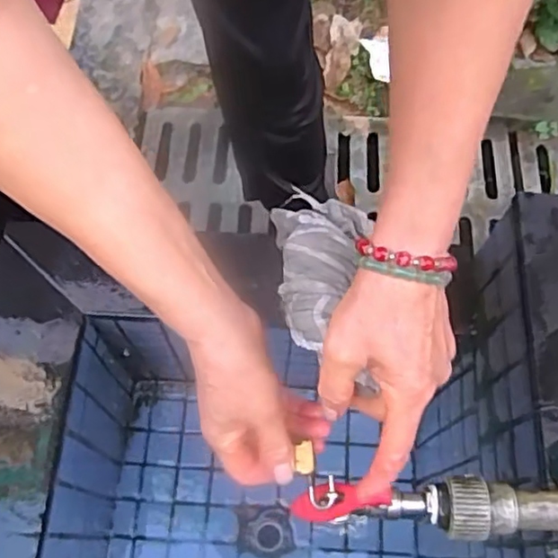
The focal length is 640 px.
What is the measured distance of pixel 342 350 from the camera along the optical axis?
34.8 centimetres

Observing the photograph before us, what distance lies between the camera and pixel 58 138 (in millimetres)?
321

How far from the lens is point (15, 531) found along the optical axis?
599 mm

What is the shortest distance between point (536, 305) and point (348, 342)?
0.875 feet

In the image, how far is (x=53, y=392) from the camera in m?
0.659

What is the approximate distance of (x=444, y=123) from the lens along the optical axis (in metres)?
0.308

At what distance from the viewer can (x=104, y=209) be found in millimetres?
336

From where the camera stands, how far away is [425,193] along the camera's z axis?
1.050 feet

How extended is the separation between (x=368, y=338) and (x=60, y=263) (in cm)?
47.1

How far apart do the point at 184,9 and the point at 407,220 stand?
43.69 inches

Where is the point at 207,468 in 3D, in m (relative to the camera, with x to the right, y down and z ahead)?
(-0.107, 0.280, 0.934)

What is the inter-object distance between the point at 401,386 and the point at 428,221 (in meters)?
0.090

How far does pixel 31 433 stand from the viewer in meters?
0.640

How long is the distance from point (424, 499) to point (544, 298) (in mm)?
217

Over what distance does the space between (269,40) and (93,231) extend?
35.4 centimetres

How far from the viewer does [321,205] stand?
47.8 centimetres

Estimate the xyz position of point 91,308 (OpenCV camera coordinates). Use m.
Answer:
(-0.206, 0.033, 0.694)

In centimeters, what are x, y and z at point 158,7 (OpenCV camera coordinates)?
(-23.8, -53.5, 126.1)
